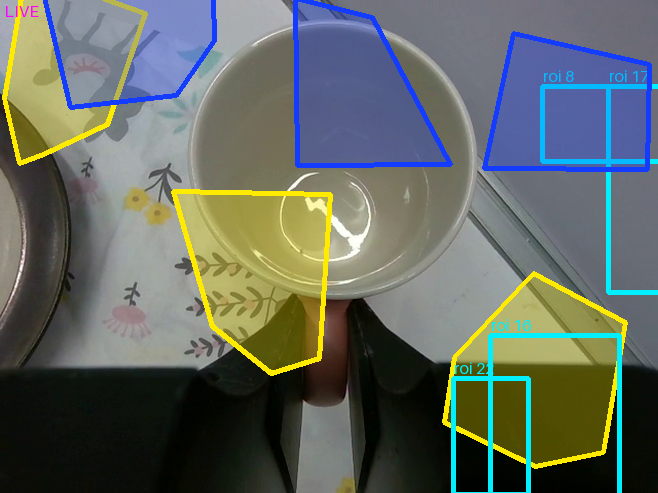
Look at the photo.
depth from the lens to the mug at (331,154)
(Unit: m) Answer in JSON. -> {"value_m": 0.147}
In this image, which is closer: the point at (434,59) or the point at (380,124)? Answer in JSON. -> {"value": "point at (380,124)"}
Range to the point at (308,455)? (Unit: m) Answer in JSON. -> {"value_m": 0.217}
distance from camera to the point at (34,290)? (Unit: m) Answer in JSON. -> {"value_m": 0.195}
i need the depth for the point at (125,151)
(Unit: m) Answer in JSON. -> {"value_m": 0.245}
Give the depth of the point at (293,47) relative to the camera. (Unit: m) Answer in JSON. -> {"value_m": 0.116}
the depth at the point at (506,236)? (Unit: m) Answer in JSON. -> {"value_m": 0.281}
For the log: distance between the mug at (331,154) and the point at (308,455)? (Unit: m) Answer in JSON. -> {"value_m": 0.163}
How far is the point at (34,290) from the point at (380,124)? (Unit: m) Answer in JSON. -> {"value_m": 0.182}
